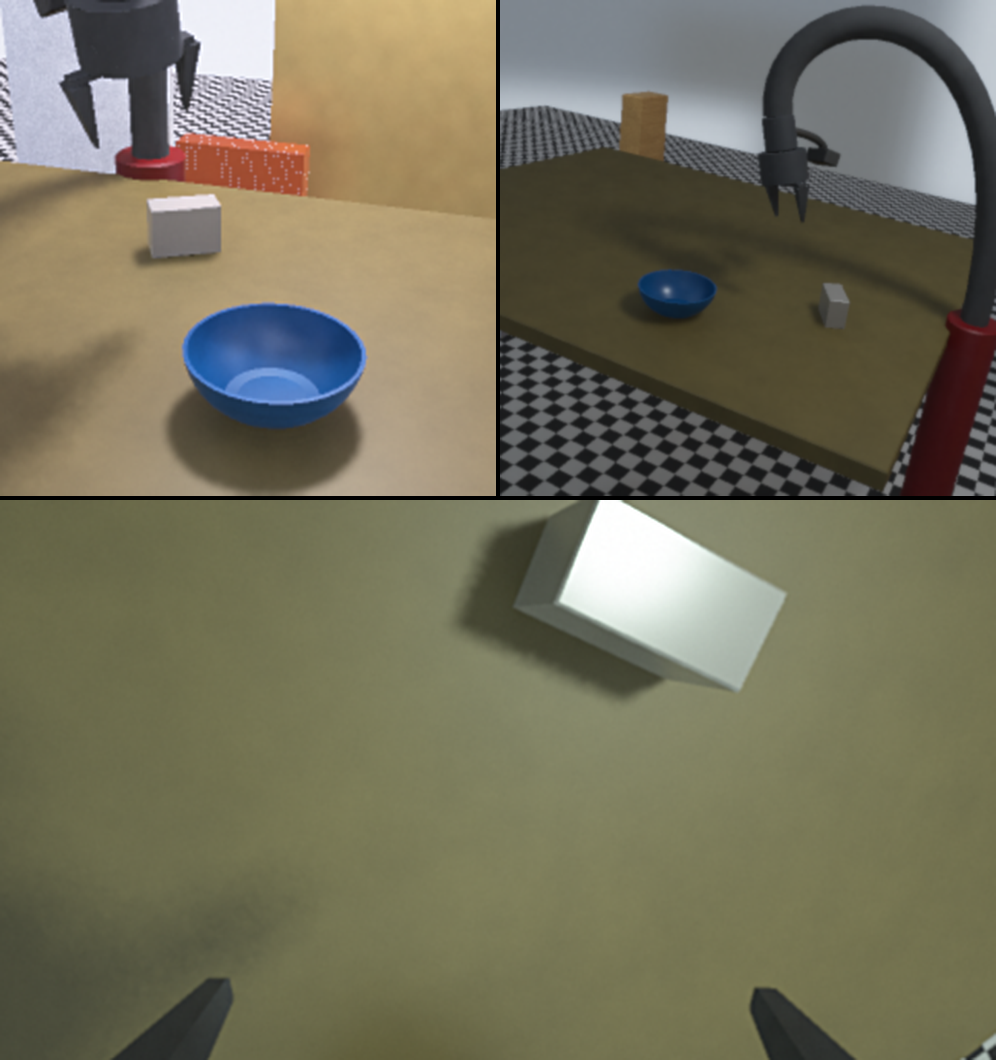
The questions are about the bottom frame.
Query: Looking at this frame, how far are the fingertips from the block? Use a full sentence.
Result: Distance from the claw tips to the block is estimated at 138 millimetres.
